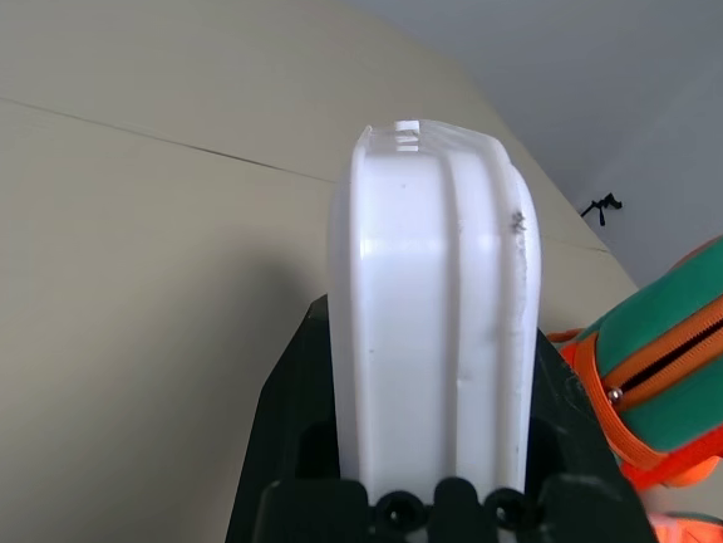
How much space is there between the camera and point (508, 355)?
7.0cm

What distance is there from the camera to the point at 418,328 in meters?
0.07

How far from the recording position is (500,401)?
0.230 feet

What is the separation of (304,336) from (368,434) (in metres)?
0.03

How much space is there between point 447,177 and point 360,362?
30 mm

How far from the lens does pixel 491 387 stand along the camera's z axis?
7.0cm

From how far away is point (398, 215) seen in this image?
7.0cm

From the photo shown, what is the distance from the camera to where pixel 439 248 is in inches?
2.69

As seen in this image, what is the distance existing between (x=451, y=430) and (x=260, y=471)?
0.03m

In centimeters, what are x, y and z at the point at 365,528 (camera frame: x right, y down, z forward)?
(0.1, 3.2, 6.1)

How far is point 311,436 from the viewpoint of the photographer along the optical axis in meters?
0.08

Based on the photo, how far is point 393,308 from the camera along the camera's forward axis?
69mm

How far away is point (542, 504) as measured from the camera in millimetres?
63

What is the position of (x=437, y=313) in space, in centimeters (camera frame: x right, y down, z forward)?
(1.1, 0.6, 6.9)

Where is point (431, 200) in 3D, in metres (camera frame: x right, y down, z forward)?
(0.010, -0.010, 0.071)

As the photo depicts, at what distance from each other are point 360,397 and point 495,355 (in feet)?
0.07
